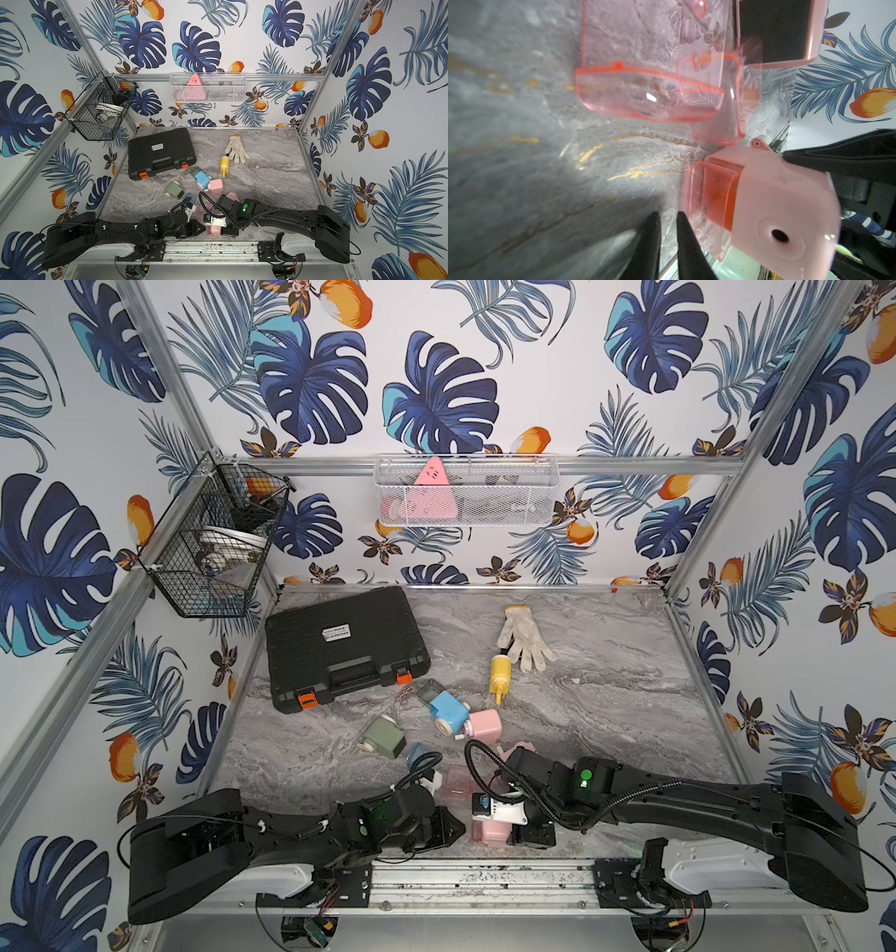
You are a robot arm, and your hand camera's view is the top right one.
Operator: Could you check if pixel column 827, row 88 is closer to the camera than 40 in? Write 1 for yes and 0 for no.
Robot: 1
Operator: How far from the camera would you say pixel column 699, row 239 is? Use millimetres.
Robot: Estimated at 123 mm.
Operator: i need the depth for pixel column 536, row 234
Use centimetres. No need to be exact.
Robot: The depth is 5 cm.
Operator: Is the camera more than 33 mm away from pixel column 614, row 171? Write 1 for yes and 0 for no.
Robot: 1
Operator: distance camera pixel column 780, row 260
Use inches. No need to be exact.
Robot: It's about 3 in away.
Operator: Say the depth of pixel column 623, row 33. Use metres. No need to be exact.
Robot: About 0.06 m.
